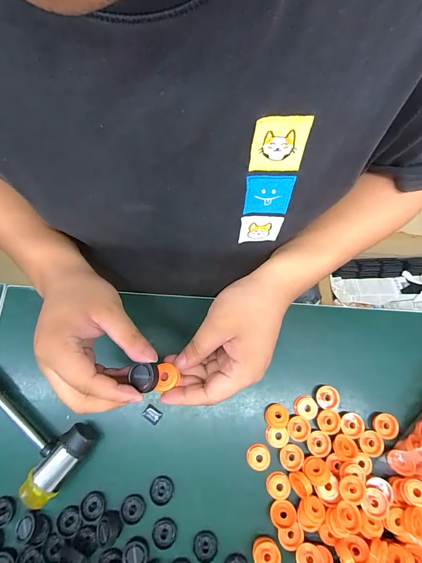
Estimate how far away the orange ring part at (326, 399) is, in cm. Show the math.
Edge pixels: (315, 397), (339, 397)
True span ≈ 2.9 cm
Span in the image = 339 − 315 = 24 px
Focal length ≈ 300 px
Depth = focal length × true span / span in the image = 300 × 2.9 / 24 = 36.2 cm
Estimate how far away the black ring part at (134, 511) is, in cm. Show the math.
Edge pixels: (133, 494), (133, 524)
True span ≈ 3.3 cm
Span in the image = 524 − 494 = 30 px
Depth = focal length × true span / span in the image = 300 × 3.3 / 30 = 33.0 cm
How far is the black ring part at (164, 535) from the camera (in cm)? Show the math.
Edge pixels: (164, 517), (164, 549)
True span ≈ 3.3 cm
Span in the image = 549 − 517 = 32 px
Depth = focal length × true span / span in the image = 300 × 3.3 / 32 = 30.9 cm
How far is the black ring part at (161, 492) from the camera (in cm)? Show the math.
Edge pixels: (161, 475), (161, 505)
True span ≈ 3.2 cm
Span in the image = 505 − 475 = 30 px
Depth = focal length × true span / span in the image = 300 × 3.2 / 30 = 32.0 cm
